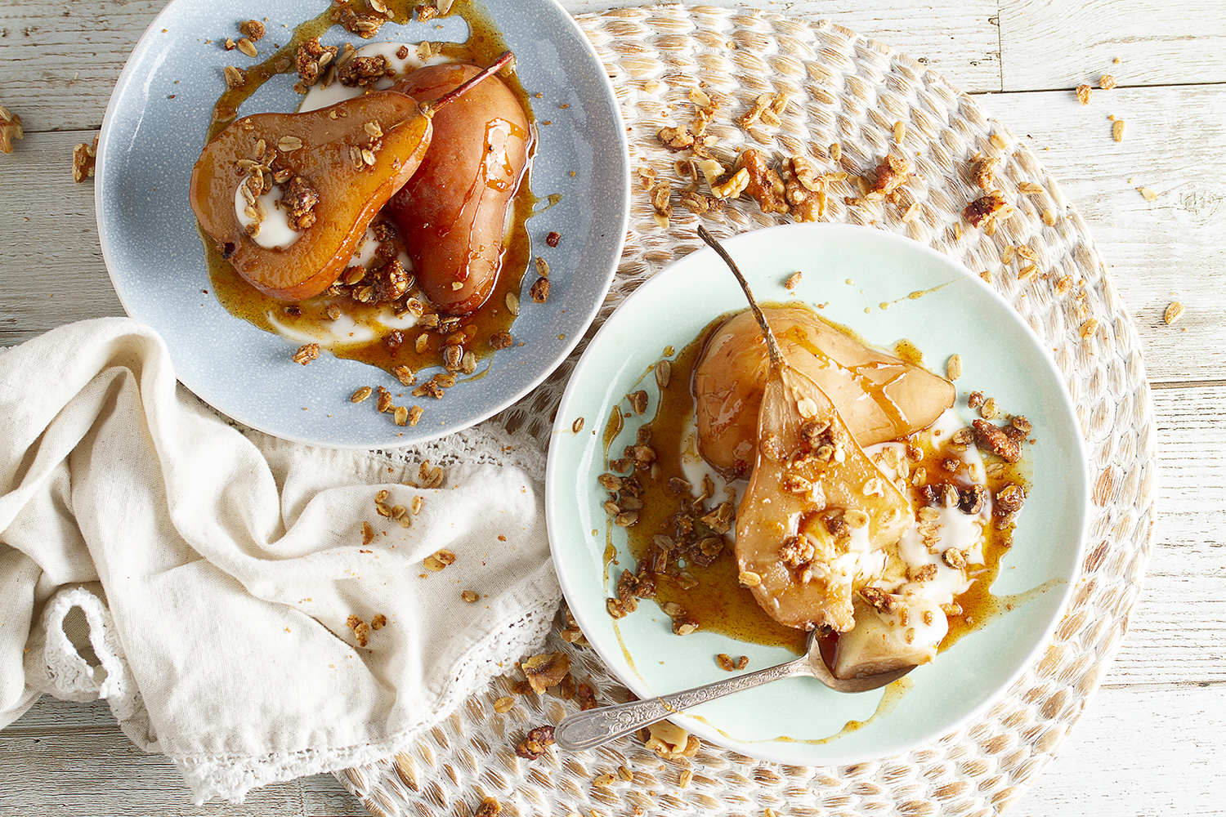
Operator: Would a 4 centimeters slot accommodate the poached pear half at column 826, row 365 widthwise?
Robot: No.
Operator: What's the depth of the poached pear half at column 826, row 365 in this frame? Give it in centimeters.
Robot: About 37.4 centimeters.
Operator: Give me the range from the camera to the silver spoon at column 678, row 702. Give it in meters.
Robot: Roughly 0.384 meters from the viewpoint.
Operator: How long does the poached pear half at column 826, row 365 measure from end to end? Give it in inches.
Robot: Looks like 3.9 inches.
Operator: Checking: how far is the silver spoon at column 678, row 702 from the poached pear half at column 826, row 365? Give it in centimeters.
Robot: 14.1 centimeters or so.
